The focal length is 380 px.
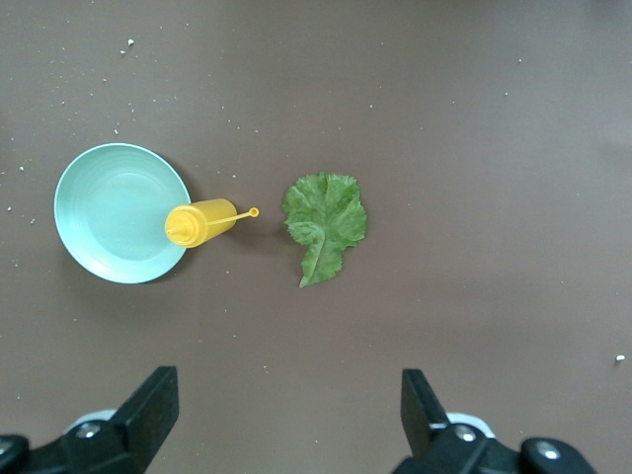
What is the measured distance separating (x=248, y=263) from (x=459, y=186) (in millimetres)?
326

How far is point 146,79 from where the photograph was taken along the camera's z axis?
0.53m

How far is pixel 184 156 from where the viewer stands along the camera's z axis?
54.5cm

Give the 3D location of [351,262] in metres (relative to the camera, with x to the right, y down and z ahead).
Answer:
(0.048, 0.035, 0.566)

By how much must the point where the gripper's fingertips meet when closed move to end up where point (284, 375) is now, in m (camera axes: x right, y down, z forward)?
(-0.042, 0.154, 0.433)

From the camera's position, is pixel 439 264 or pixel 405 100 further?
pixel 439 264

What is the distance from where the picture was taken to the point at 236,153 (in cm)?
54.3

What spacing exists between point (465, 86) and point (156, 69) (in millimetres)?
428

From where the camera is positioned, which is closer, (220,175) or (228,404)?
(220,175)

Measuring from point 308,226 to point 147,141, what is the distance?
260 millimetres

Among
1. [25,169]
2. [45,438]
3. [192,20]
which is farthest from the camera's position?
[45,438]

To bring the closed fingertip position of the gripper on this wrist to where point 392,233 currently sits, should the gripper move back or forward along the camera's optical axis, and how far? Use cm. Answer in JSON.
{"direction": "forward", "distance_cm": 39.4}

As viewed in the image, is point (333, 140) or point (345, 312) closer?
point (333, 140)

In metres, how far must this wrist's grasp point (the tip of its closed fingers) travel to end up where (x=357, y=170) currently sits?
0.42

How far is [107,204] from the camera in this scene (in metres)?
0.55

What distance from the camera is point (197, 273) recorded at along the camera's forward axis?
573 mm

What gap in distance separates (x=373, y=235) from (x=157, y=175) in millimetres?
321

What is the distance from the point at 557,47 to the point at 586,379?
0.49 metres

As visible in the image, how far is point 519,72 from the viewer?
20.41 inches

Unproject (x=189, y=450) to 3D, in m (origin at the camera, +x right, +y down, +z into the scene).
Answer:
(-0.212, 0.348, 0.622)

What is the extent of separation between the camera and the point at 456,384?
0.59m

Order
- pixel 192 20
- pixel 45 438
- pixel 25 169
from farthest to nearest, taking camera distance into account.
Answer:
pixel 45 438
pixel 25 169
pixel 192 20

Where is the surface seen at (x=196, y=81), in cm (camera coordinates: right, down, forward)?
(-17.0, -21.9, 52.8)

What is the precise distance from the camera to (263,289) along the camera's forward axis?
57.5cm

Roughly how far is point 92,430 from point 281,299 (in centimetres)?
47.4

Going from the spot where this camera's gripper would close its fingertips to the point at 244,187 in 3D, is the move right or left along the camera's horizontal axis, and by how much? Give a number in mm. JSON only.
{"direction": "left", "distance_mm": 96}

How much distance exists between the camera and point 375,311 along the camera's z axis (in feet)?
1.89
